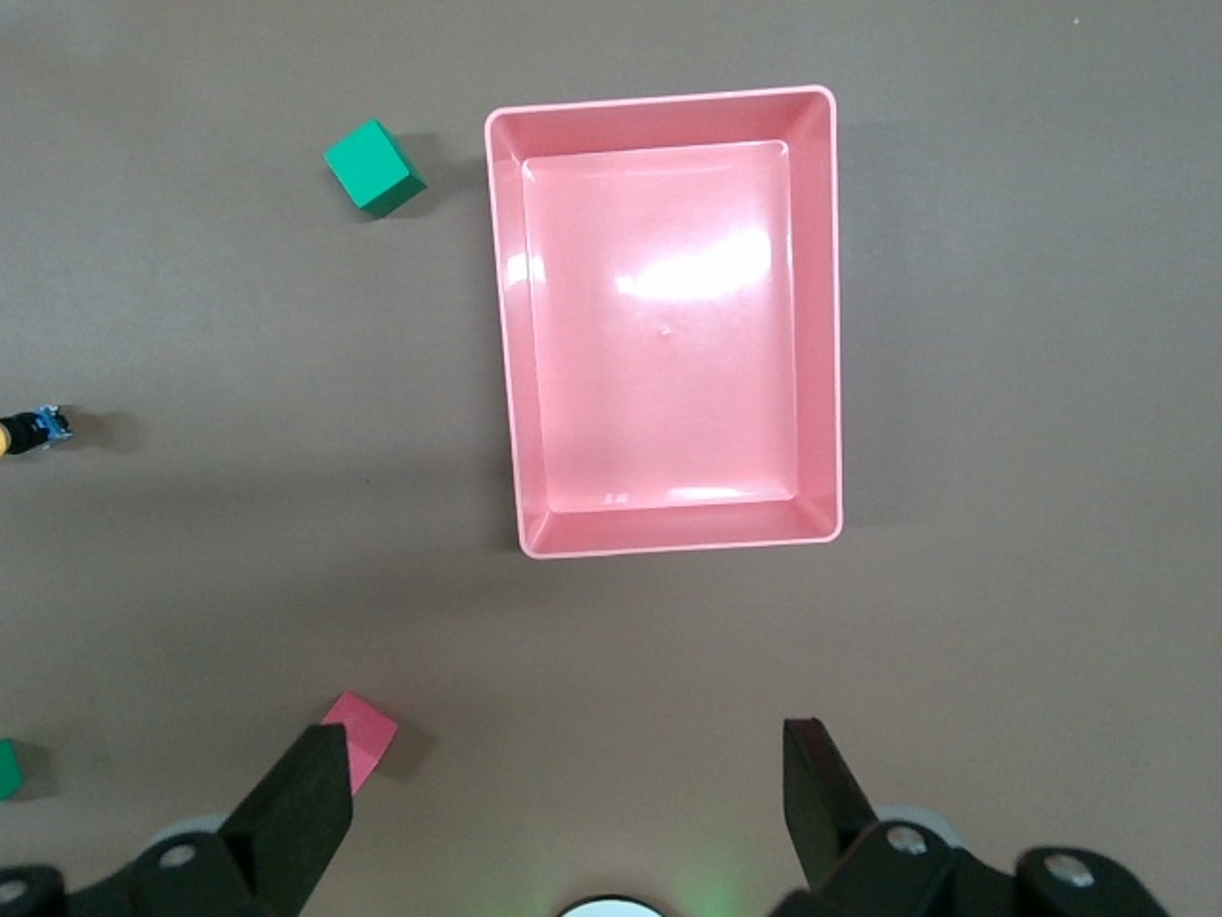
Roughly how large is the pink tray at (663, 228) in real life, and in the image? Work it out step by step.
Real span ≈ 32.3 cm
Edge pixels: (658, 99), (690, 547)
Apparent span = √((690 − 658)² + (547 − 99)²) = 449 px
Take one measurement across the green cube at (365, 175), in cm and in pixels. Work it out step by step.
Real span ≈ 5.1 cm
Edge pixels: (346, 189), (401, 151)
Apparent span = √((401 − 346)² + (189 − 151)²) = 67 px
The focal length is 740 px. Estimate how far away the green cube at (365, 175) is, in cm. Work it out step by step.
Distance = focal length × real span ÷ apparent span = 740 × 5.1 ÷ 67 = 56.3 cm
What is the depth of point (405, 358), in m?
0.631
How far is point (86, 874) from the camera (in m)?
0.729
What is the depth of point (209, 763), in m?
0.704
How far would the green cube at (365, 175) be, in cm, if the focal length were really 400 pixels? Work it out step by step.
Distance = focal length × real span ÷ apparent span = 400 × 5.1 ÷ 67 = 30.4 cm
